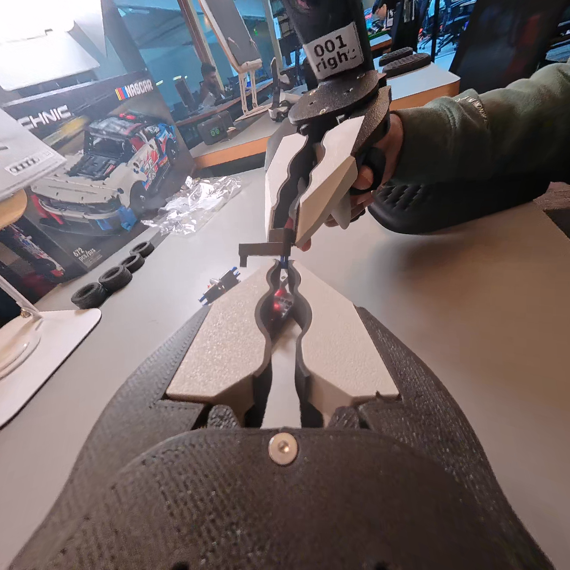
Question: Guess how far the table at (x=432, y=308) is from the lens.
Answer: Roughly 20.6 cm.

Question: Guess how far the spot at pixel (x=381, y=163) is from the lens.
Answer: Roughly 16.8 cm.

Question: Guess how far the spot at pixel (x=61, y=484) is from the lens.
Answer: Roughly 18.9 cm.

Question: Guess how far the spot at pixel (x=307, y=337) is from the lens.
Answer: Roughly 8.2 cm.

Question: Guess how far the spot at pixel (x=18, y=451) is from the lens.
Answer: Roughly 22.1 cm.

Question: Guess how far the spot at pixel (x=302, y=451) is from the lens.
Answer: Roughly 5.0 cm.

